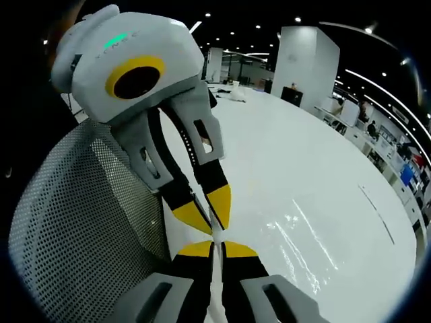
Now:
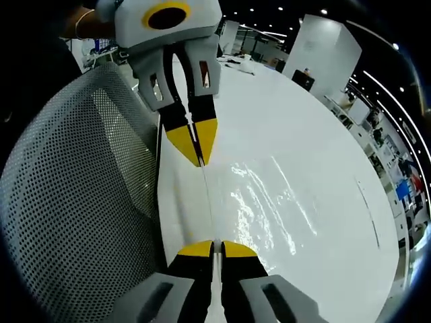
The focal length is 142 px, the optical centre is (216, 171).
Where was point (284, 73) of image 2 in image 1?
[273, 92]
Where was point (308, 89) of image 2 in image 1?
[298, 104]
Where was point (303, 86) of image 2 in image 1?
[293, 102]
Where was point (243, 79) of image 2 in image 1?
[236, 109]
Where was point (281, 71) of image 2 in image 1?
[269, 92]
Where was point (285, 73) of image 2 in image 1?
[273, 92]
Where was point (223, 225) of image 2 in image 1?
hidden
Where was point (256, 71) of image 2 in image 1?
[247, 97]
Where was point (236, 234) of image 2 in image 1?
hidden
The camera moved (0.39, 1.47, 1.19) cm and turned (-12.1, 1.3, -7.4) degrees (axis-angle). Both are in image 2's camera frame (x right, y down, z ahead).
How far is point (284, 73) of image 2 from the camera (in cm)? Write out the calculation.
Same point in image 1: (273, 92)
Lens distortion: too large to triangulate
Depth by eye ≈ 203.9 cm
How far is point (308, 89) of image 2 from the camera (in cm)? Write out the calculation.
Same point in image 1: (298, 104)
Lens distortion: too large to triangulate
Depth by eye ≈ 169.0 cm
